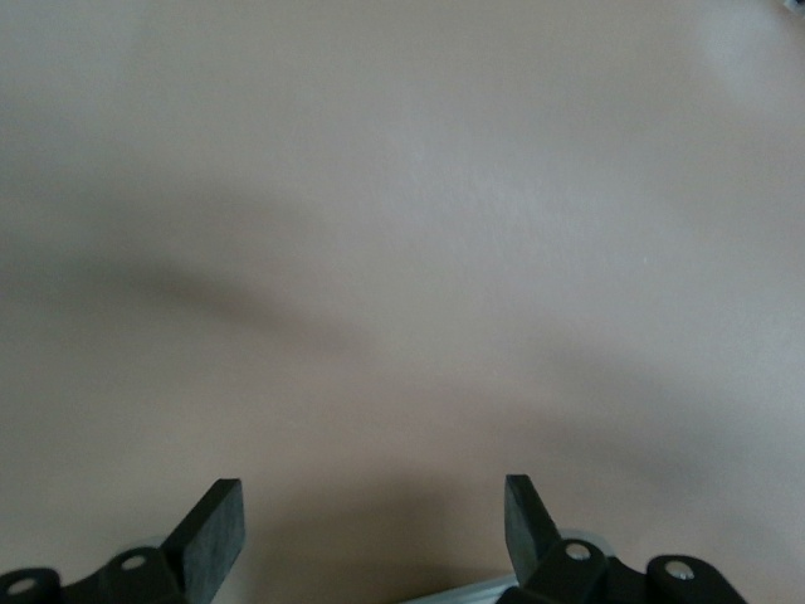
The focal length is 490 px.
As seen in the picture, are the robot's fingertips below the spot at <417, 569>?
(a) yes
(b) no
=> (b)
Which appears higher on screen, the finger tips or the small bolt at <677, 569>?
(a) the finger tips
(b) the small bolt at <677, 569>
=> (a)
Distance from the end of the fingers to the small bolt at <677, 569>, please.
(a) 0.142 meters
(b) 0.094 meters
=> (b)
